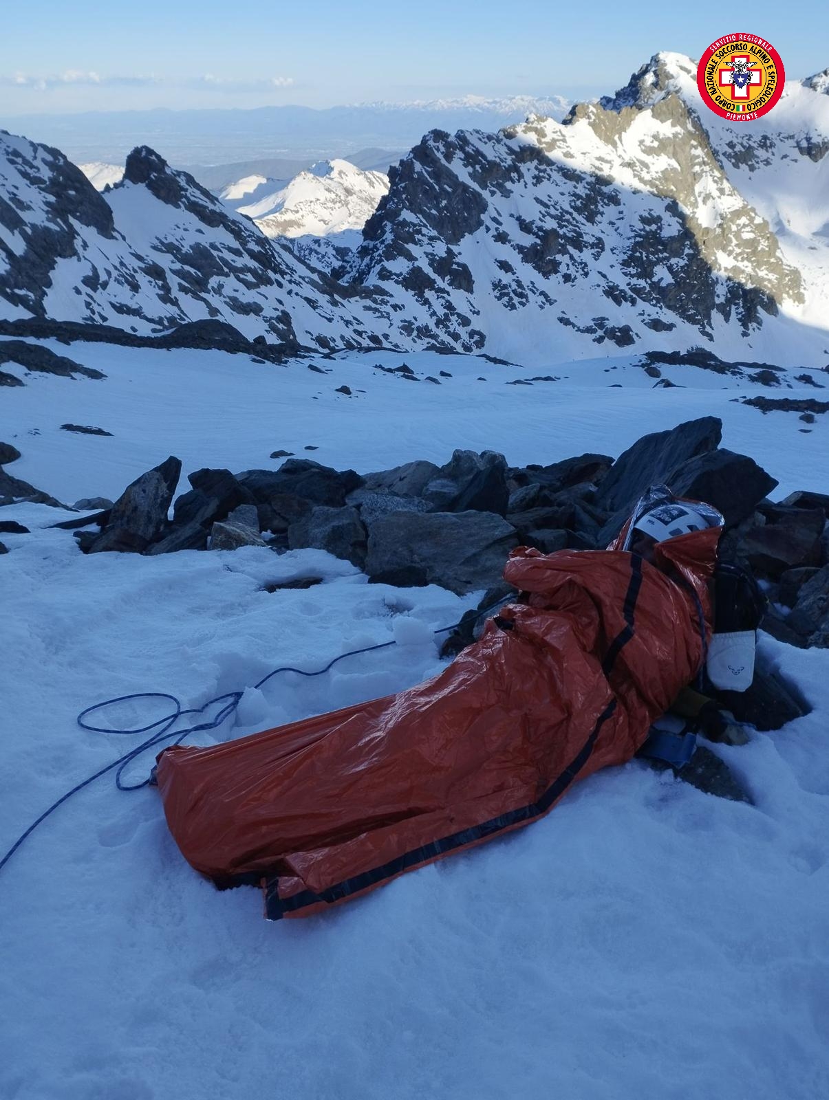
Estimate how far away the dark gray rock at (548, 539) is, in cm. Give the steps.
Endpoints: (522, 543), (567, 539)
Physical span ≈ 32.7 cm
Span in the image = √((567 − 522)² + (543 − 539)²) = 45 px
Focal length ≈ 790 px
Depth = focal length × physical span / span in the image = 790 × 32.7 / 45 = 574.1 cm
